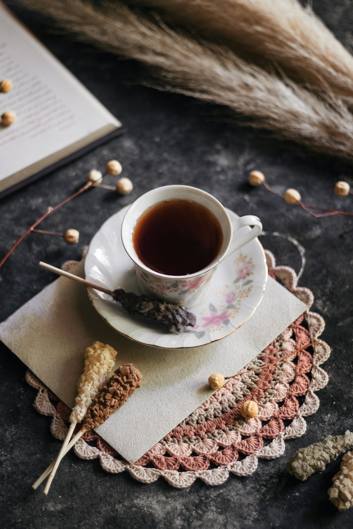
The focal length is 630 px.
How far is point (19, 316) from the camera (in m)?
0.518
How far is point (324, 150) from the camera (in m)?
0.610
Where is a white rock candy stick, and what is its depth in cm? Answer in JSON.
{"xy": [86, 391], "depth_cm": 46.9}
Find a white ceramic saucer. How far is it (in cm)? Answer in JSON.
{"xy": [210, 312], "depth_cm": 49.6}
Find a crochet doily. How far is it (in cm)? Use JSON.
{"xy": [220, 412], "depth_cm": 49.4}
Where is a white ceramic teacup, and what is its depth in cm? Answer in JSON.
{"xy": [199, 278], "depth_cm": 46.3}
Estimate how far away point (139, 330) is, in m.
0.477
